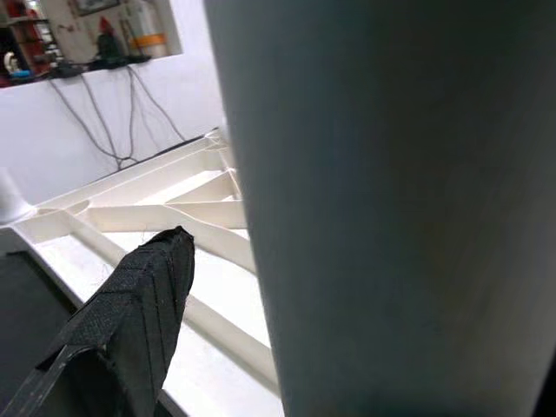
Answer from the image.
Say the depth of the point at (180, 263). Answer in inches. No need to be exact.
Its depth is about 4 in.

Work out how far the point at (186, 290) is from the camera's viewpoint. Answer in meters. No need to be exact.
About 0.10 m from the camera.

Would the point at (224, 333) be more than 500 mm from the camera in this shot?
no

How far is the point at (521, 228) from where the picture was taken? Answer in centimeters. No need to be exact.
I'd estimate 4 cm.

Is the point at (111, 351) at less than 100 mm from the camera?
yes

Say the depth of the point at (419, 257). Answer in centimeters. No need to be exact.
It's roughly 4 cm from the lens.

